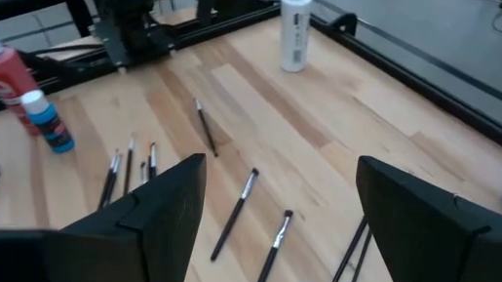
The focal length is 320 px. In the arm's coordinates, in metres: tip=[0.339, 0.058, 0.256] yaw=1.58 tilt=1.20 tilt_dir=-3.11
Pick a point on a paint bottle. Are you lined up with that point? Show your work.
Paint bottle: at (43, 116)
Going straight down, the gripper lands: below the image
Error right in the image ≈ -0.312 m
Error up in the image ≈ 0.249 m
Image right, in the arm's axes = (cos(yaw), sin(yaw)) = (cos(1.58), sin(1.58)) = (-0.009, 1.000)
Image up, in the arm's axes = (-sin(yaw), cos(yaw)) = (-1.000, -0.009)
Move = error right · image right + error up · image up = -0.312 · (-0.009, 1.000) + 0.249 · (-1.000, -0.009) = (-0.246, -0.314) m
New position = tip + move = (0.339, 0.058) + (-0.246, -0.314) = (0.093, -0.256) m
Distance to move = √((-0.246)² + (-0.314)²) = 0.399 m
Lined up (within 0.02 m)? 0.399 ≥ 0.02, so no
